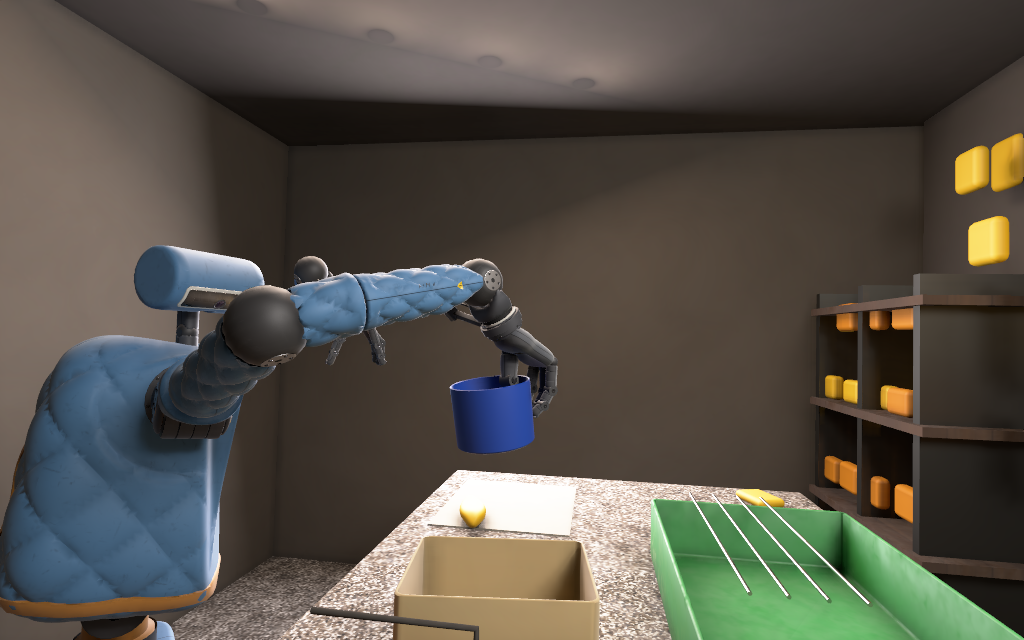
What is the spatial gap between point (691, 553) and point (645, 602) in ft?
0.868

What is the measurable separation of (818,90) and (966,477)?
4.938 feet

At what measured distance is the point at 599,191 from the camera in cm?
271.6

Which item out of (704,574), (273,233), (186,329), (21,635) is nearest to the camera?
(186,329)

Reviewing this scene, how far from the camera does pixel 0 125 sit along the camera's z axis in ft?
5.100

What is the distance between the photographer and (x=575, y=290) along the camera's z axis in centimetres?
271.8

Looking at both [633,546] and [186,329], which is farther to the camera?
[633,546]

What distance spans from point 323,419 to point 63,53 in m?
1.866

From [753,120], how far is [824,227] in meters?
0.606

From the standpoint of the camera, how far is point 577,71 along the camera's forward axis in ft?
6.781

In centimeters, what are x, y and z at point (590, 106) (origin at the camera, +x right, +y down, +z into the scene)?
(34.5, -93.9, 237.6)

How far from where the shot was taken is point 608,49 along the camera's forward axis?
190.4 cm

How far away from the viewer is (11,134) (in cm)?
158.4

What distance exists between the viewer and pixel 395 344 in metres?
2.855

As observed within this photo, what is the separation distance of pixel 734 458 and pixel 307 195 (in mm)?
2591

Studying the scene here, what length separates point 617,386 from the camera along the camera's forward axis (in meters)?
2.669

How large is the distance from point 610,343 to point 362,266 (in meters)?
1.370

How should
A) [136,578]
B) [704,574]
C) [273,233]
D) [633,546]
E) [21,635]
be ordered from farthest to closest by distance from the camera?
[273,233] → [21,635] → [633,546] → [704,574] → [136,578]

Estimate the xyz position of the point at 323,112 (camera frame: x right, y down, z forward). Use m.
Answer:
(-0.878, -0.966, 2.515)

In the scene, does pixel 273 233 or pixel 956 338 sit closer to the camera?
pixel 956 338

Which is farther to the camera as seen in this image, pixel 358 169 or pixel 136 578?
pixel 358 169

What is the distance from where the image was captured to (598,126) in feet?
8.522

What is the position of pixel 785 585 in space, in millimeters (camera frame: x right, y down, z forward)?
(560, 543, 1106)
